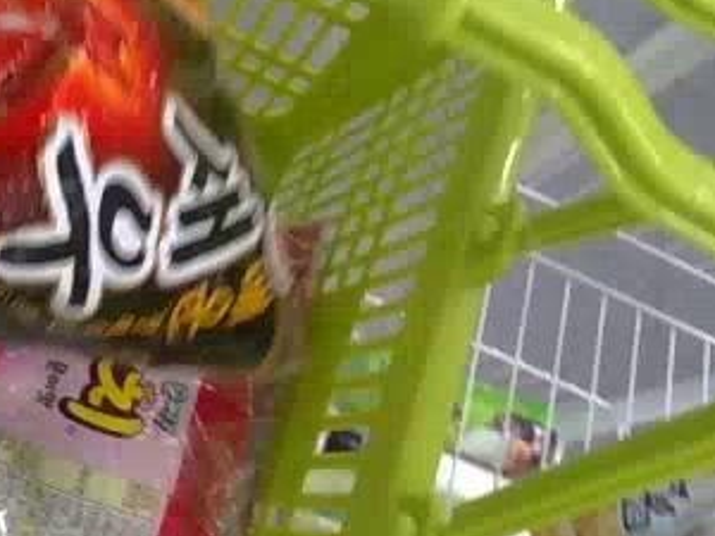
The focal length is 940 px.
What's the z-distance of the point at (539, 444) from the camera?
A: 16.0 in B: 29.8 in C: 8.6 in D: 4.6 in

B

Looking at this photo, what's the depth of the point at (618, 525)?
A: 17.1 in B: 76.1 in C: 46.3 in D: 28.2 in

A

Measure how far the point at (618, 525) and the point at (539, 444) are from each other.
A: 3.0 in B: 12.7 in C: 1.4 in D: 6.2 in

B

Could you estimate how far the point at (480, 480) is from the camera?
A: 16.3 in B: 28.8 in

B

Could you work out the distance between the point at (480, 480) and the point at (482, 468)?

0.4 in

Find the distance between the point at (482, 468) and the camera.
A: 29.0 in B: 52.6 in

A

